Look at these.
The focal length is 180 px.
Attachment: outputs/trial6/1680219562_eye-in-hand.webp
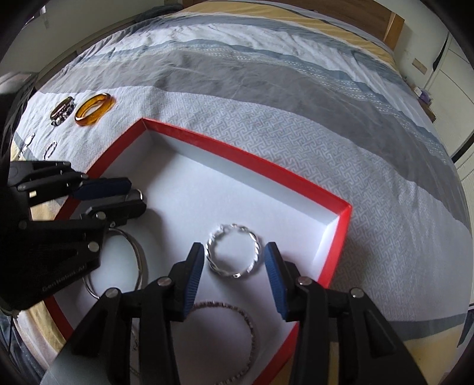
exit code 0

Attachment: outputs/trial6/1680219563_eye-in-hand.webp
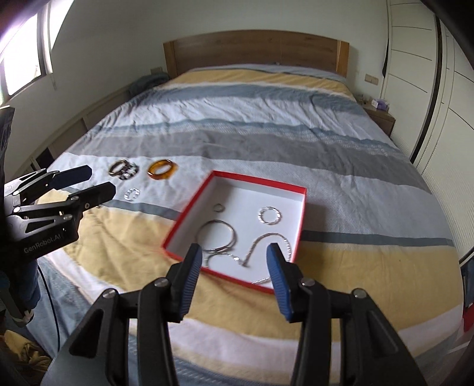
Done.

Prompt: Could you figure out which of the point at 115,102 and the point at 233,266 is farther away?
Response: The point at 115,102.

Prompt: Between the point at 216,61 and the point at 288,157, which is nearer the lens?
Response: The point at 288,157.

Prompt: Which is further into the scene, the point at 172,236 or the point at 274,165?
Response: The point at 274,165.

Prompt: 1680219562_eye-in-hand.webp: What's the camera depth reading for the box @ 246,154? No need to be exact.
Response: 122 mm.

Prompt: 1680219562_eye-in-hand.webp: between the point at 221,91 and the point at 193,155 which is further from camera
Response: The point at 221,91.

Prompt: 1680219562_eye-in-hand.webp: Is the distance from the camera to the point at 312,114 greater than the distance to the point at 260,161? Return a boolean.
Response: True

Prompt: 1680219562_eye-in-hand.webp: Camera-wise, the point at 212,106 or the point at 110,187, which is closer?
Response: The point at 110,187.

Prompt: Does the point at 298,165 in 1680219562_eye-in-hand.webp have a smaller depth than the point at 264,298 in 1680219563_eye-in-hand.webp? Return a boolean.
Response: True

